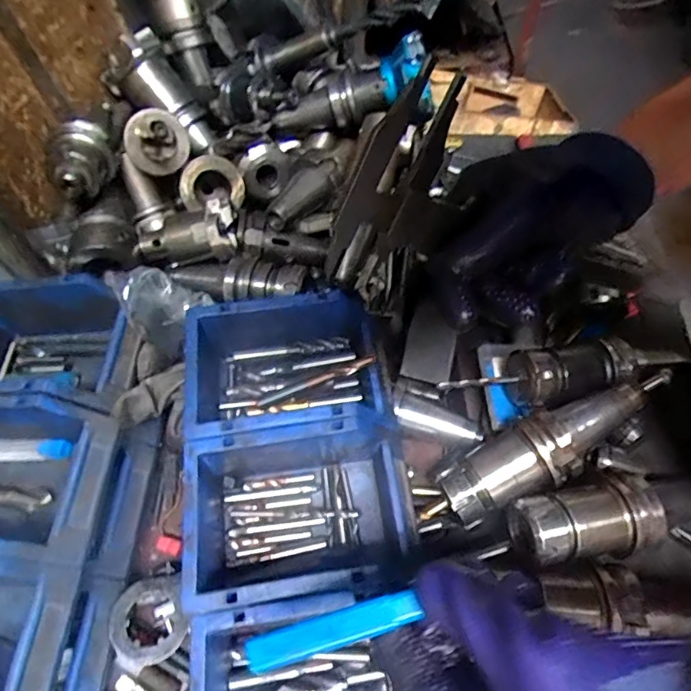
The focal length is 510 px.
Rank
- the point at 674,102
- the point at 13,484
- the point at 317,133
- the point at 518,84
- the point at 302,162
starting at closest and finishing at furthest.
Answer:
the point at 674,102 → the point at 13,484 → the point at 302,162 → the point at 317,133 → the point at 518,84

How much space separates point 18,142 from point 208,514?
0.378 metres

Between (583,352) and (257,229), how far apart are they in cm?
32.1

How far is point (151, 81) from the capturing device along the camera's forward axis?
1.856ft

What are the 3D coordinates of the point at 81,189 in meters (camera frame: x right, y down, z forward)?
(-0.239, -0.142, 0.465)

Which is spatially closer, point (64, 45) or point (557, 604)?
point (557, 604)

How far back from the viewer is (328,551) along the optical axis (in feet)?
1.213

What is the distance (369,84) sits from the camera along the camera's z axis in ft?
1.748

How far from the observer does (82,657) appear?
35.8cm

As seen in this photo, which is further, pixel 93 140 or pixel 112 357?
pixel 93 140

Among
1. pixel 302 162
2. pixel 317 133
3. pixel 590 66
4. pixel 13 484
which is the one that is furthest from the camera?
pixel 590 66

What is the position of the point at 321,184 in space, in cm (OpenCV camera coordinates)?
(-2.4, -16.2, 51.7)

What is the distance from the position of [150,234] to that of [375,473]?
12.24 inches

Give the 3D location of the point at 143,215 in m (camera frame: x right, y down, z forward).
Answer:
(-0.200, -0.129, 0.508)

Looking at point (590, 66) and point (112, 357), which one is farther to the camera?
point (590, 66)

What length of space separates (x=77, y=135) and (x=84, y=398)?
0.255 metres

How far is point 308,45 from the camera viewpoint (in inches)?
22.41

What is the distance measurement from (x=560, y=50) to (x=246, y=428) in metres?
2.112

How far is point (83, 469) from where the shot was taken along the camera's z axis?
36.5cm

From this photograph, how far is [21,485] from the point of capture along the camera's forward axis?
39.7 cm

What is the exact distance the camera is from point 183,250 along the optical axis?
1.569 feet

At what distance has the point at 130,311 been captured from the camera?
42.1 cm

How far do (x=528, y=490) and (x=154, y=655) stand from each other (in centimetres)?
30.0
